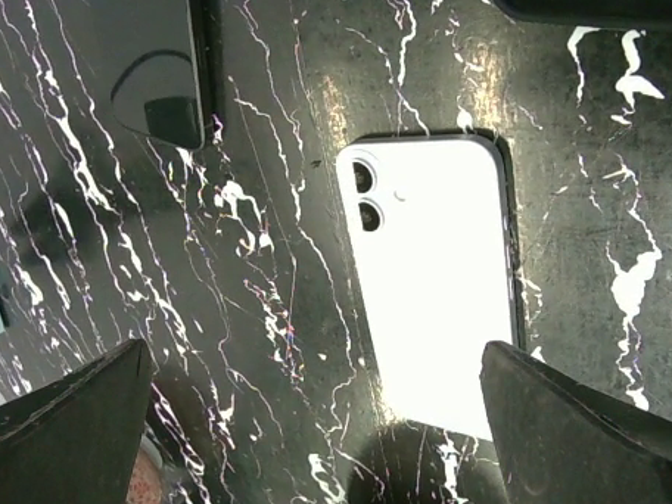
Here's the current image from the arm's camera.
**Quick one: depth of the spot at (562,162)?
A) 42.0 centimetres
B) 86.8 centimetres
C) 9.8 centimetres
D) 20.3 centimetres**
D) 20.3 centimetres

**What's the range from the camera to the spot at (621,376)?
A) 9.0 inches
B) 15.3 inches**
A) 9.0 inches

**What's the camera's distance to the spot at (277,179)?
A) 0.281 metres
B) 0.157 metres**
A) 0.281 metres

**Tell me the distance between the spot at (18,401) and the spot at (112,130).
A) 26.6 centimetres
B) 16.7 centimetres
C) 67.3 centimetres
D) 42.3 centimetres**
A) 26.6 centimetres

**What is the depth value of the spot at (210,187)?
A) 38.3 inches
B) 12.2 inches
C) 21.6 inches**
B) 12.2 inches

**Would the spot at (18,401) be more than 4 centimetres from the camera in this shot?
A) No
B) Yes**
B) Yes

